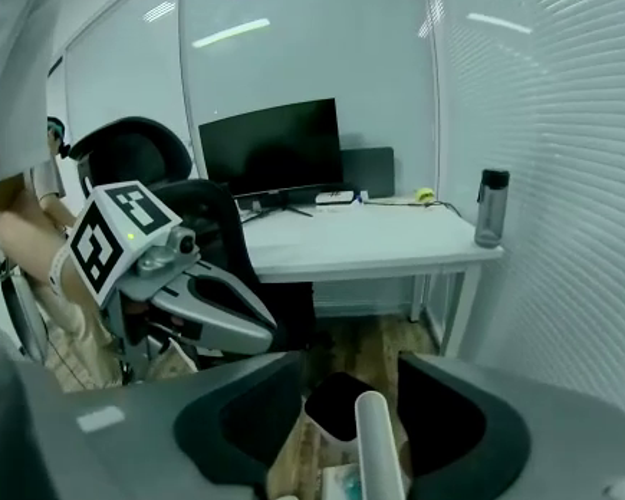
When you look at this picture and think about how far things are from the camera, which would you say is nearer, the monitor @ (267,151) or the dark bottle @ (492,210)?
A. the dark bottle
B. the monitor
A.
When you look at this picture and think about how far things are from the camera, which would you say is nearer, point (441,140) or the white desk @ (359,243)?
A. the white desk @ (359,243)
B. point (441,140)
A.
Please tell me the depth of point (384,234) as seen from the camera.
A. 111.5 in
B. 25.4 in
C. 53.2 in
B.
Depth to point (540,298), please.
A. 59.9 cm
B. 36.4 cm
B.
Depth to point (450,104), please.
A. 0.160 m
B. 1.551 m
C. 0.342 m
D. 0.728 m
D.
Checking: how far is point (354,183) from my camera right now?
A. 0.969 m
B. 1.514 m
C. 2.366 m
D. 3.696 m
A.
